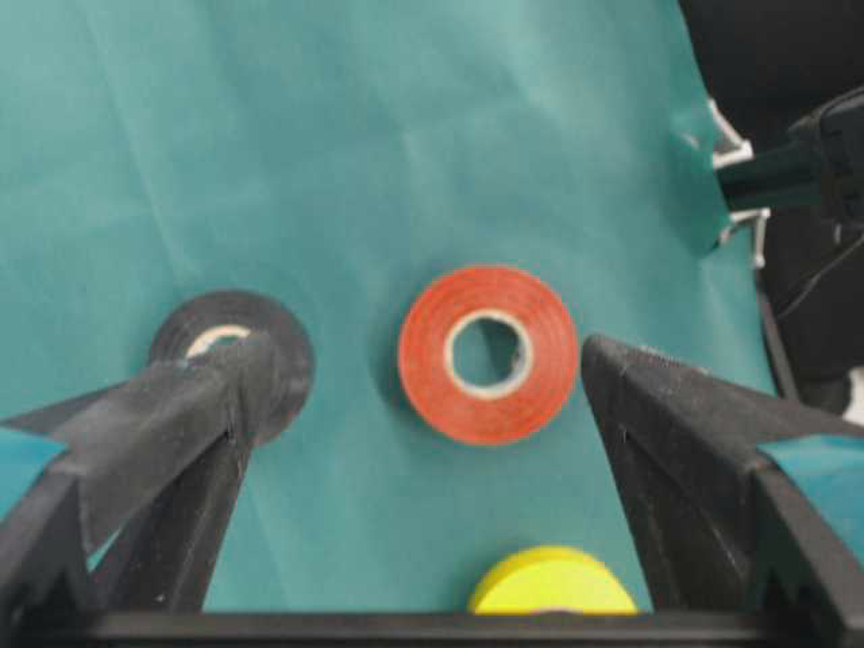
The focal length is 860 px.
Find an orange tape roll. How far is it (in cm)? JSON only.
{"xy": [508, 411], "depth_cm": 36.0}
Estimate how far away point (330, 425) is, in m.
0.377
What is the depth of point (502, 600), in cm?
36.3
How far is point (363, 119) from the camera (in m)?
0.370
